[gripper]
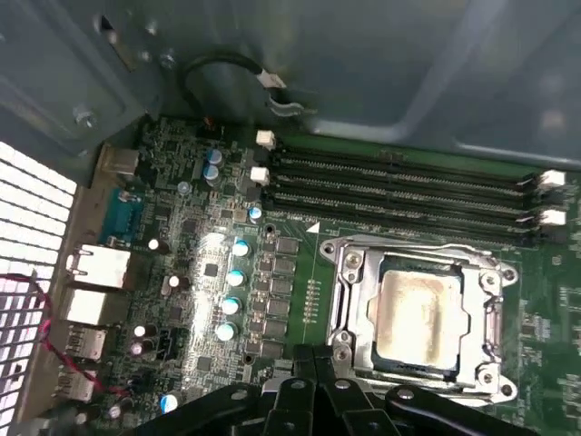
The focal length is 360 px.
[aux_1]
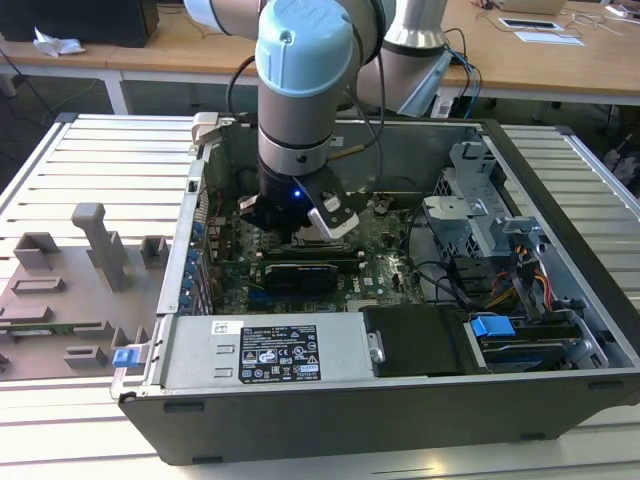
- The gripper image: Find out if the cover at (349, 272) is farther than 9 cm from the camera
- yes
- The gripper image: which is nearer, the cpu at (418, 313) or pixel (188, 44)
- pixel (188, 44)
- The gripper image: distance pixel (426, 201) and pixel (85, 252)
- 16.9 cm
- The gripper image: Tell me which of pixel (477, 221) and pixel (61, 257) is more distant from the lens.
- pixel (477, 221)
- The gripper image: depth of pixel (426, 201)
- 19.2 cm
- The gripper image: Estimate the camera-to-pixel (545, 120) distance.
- 16.0 cm
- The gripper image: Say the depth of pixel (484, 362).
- 17.1 cm
